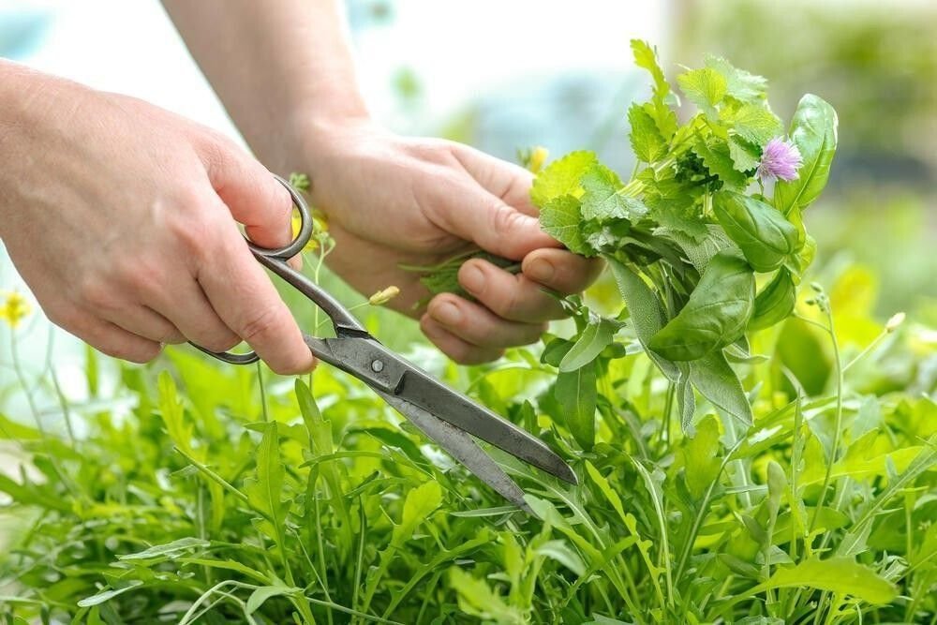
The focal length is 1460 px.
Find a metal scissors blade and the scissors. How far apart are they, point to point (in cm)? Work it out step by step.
Metal scissors blade: pixel (435, 398), depth ≈ 63.3 cm
Scissors: pixel (407, 381), depth ≈ 63.8 cm
Gap across the image ≈ 1.4 cm
Depth gap = 63.8 - 63.3 = 0.5 cm
Straight-line distance = √(gap across the image² + depth gap²) = √(1.4² + 0.5²) = 1.5 cm
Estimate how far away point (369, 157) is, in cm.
78.8
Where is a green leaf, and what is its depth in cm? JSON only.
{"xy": [832, 579], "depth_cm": 54.1}
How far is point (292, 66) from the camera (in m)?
0.843
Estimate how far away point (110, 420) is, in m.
0.863
